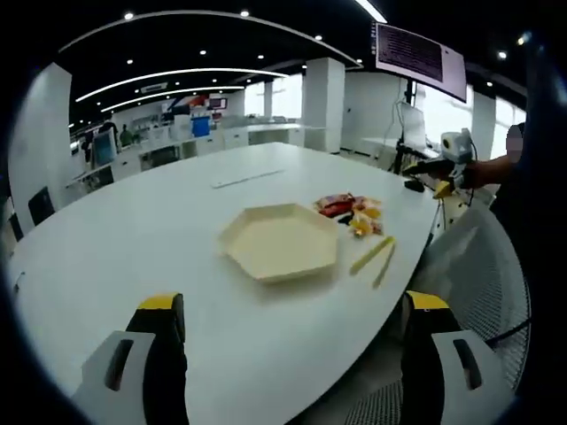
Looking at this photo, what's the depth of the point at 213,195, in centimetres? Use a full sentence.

Measured from the camera, the point at 213,195 is 53.1 cm away.

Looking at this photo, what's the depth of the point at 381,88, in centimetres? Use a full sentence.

Measured from the camera, the point at 381,88 is 358.6 cm away.

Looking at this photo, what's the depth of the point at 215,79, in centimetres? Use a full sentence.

Measured from the camera, the point at 215,79 is 496.4 cm away.

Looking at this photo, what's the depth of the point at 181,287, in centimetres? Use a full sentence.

Measured from the camera, the point at 181,287 is 24.0 cm away.

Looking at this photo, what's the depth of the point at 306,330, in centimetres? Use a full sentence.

Measured from the camera, the point at 306,330 is 20.0 cm away.

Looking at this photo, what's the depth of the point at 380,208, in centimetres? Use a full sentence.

Measured from the camera, the point at 380,208 is 48.9 cm away.

